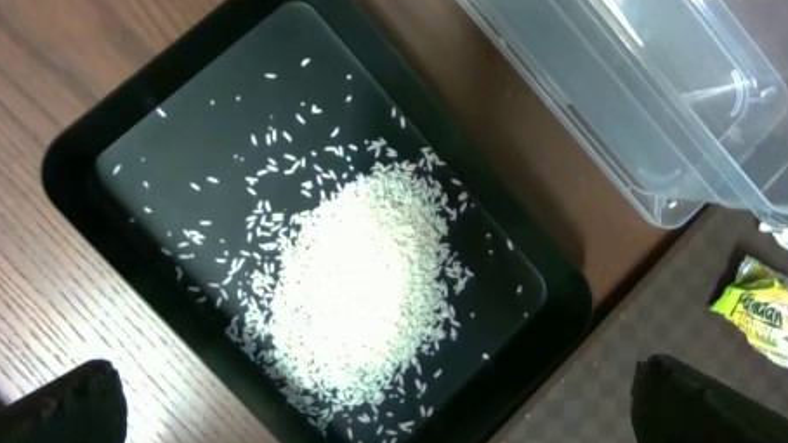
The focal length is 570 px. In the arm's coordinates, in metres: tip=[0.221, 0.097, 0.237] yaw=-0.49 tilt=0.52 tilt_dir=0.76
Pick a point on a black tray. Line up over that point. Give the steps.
Black tray: at (164, 136)
Going straight down, the gripper lands at: (298, 257)
Offset right in the picture ≈ -0.078 m
Offset up in the picture ≈ 0.070 m
Picture right, in the arm's axes = (cos(yaw), sin(yaw)) = (cos(-0.49), sin(-0.49)) = (0.882, -0.471)
Picture up, in the arm's axes = (-sin(yaw), cos(yaw)) = (0.471, 0.882)
Move = offset right × picture right + offset up × picture up = -0.078 × (0.882, -0.471) + 0.070 × (0.471, 0.882) = (-0.036, 0.098) m
Target = tip + move = (0.221, 0.097) + (-0.036, 0.098) = (0.185, 0.195) m
Distance to move = √((-0.036)² + 0.098²) = 0.104 m
Lined up to begin with (within 0.02 m)? 0.104 ≥ 0.02, so no
